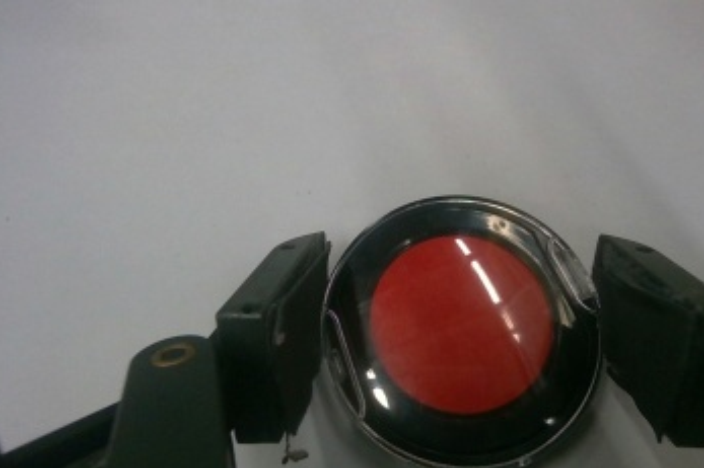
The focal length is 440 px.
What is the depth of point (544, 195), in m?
0.120
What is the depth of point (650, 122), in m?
0.131
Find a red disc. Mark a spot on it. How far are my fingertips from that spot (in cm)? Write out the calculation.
Where the fingertips would meet: pixel (450, 268), depth ≈ 11.2 cm
Red disc: pixel (461, 321), depth ≈ 8.3 cm
Ahead = object depth - fingertip depth = 8.3 - 11.2 = -2.9 cm
Right of the fingertips ≈ 0.0 cm
Down from the fingertips ≈ 0.8 cm
Straight-line distance = √(ahead² + right² + down²) = √((-2.9)² + 0.0² + 0.8²) = 3.0 cm
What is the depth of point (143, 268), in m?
0.110
